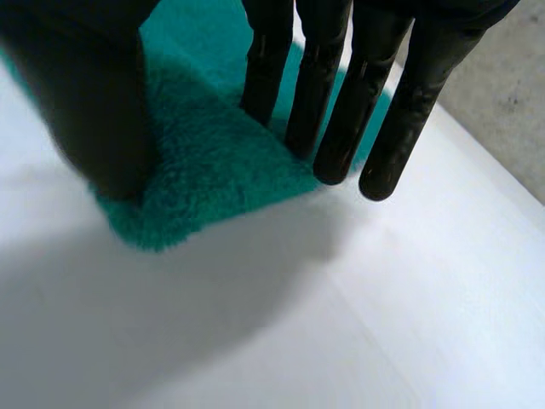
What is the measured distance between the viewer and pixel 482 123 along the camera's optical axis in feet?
1.83

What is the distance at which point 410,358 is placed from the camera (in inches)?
5.68

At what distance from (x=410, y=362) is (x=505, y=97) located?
55.3 cm

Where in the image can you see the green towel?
[204,179]

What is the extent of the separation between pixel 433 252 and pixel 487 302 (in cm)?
4.6

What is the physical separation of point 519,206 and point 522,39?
0.895ft

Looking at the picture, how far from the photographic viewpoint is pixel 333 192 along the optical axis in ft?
0.62

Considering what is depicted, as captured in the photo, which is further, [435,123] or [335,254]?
[435,123]

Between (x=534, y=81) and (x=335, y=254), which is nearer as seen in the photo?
(x=335, y=254)

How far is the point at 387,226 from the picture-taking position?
202 millimetres

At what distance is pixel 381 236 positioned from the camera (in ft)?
0.63

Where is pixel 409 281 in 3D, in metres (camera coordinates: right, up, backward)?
(0.075, -0.043, -0.179)

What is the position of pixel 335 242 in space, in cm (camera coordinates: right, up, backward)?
(3.2, -2.0, -16.6)

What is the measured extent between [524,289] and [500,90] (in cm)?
41.0

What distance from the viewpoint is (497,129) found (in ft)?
1.79

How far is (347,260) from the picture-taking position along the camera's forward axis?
0.16 meters

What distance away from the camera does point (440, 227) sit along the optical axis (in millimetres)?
244

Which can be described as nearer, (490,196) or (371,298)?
(371,298)
